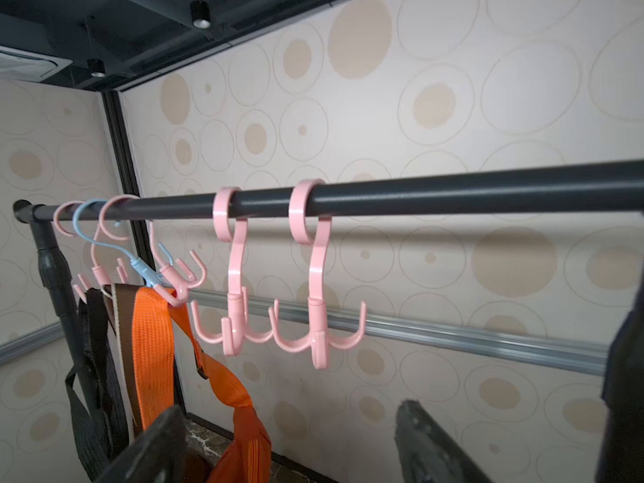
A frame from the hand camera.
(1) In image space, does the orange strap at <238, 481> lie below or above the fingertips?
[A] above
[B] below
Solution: B
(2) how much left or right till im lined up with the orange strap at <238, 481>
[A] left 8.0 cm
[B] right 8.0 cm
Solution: A
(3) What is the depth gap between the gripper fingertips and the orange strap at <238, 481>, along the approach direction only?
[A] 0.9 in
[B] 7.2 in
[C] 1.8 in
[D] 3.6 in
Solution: B
